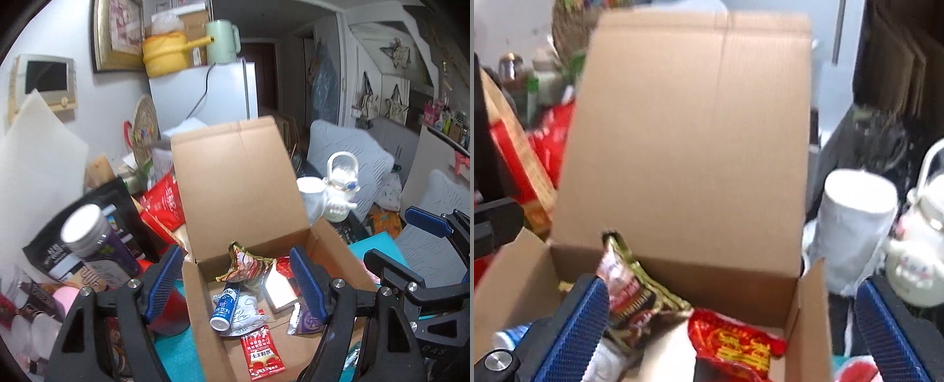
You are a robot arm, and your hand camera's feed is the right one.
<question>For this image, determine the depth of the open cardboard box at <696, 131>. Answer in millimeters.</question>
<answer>355 millimeters</answer>
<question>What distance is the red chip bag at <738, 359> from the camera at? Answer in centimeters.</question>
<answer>30.9 centimeters</answer>
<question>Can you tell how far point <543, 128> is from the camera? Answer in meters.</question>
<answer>0.517 meters</answer>
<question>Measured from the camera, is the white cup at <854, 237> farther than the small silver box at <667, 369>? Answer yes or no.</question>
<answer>Yes</answer>
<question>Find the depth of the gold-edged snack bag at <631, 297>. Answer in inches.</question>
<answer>12.2 inches</answer>
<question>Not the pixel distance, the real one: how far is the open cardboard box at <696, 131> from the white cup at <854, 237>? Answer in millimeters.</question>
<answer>188 millimeters</answer>
